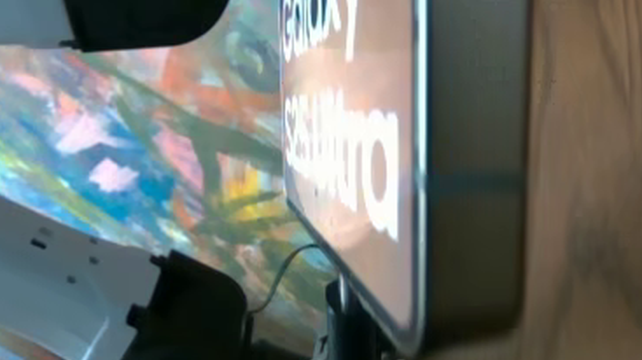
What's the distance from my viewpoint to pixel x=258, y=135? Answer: 112.9 cm.
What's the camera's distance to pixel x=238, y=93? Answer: 105.6 cm.
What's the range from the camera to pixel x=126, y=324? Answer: 31.6 cm.
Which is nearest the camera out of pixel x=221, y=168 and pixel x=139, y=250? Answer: Pixel x=139, y=250.
